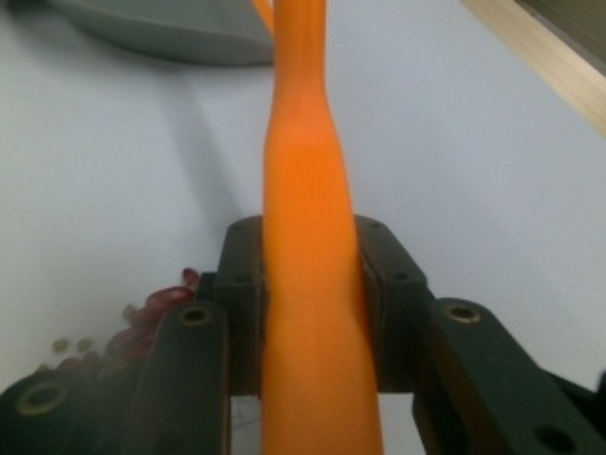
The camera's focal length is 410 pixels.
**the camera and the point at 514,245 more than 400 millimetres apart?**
nope

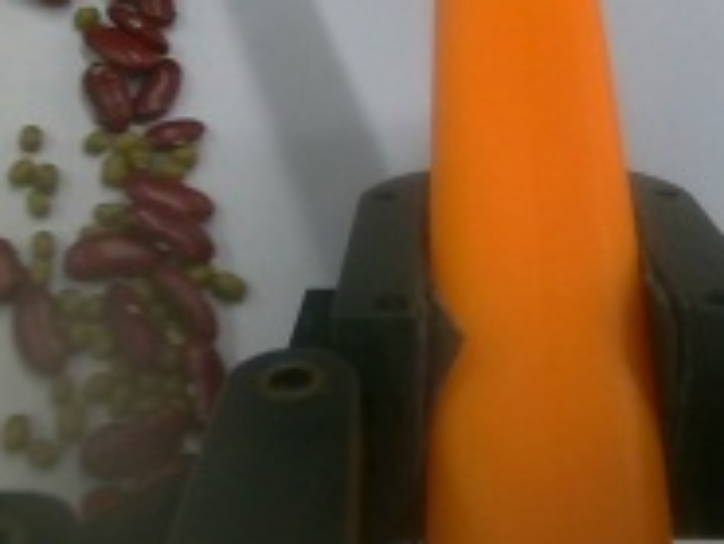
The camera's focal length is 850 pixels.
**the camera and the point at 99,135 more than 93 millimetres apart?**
yep

